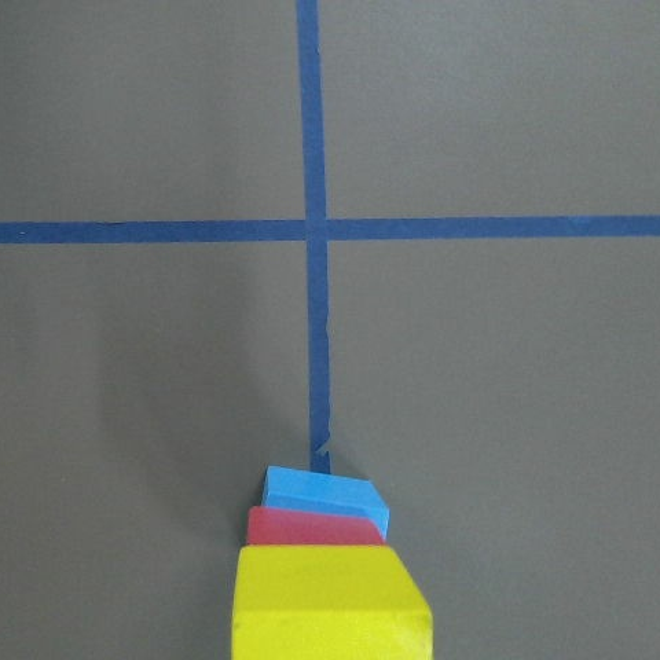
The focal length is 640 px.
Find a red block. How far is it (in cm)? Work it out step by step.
Pixel: (272, 525)
Edges: (249, 525), (376, 526)
Span in the image = sqrt((376 - 249)^2 + (526 - 525)^2) = 127 px
Actual span ≈ 5.1 cm
Depth = focal length * actual span / span in the image = 640 * 5.1 / 127 = 25.7 cm
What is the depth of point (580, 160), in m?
0.305
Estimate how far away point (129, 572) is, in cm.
30.3
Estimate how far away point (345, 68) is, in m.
0.300
